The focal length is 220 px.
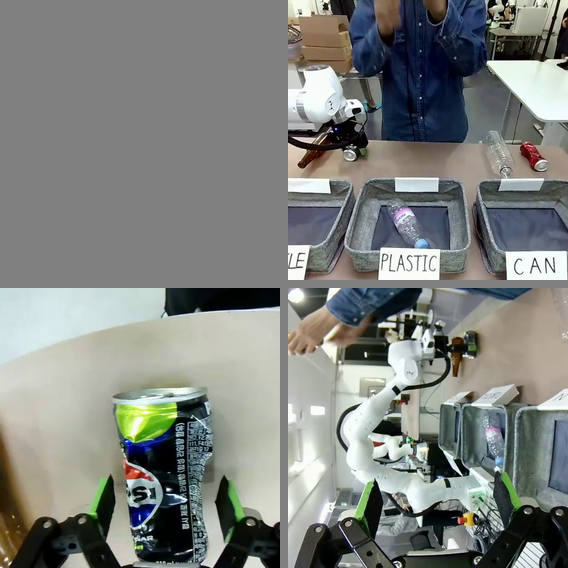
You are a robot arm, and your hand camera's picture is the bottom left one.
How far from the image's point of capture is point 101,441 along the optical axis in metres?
0.150

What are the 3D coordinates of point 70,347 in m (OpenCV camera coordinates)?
(-0.046, -0.053, 0.138)

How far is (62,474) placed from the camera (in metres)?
0.154

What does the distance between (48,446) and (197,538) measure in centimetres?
11.5

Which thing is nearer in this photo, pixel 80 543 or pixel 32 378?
pixel 80 543

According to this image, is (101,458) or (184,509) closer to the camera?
(184,509)

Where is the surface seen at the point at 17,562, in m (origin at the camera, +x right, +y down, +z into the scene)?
(-0.051, 0.054, 0.071)

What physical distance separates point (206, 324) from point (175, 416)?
0.260 feet

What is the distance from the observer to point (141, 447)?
106mm

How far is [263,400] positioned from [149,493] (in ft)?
0.355

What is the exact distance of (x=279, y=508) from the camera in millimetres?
164

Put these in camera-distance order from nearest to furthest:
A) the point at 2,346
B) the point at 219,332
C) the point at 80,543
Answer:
1. the point at 80,543
2. the point at 219,332
3. the point at 2,346

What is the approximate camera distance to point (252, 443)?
0.501 feet

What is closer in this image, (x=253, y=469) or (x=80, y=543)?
(x=80, y=543)

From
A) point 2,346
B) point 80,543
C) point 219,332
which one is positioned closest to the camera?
point 80,543

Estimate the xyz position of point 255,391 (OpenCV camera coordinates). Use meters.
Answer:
(0.082, -0.027, 0.146)

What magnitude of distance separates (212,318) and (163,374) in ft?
0.175

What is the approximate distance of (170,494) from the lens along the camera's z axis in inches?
4.21

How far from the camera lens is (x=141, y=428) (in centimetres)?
10.4

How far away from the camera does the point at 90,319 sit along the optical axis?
850mm

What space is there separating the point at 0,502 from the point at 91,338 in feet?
0.419

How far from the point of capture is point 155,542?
0.110 m

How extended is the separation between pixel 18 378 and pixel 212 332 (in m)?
0.137
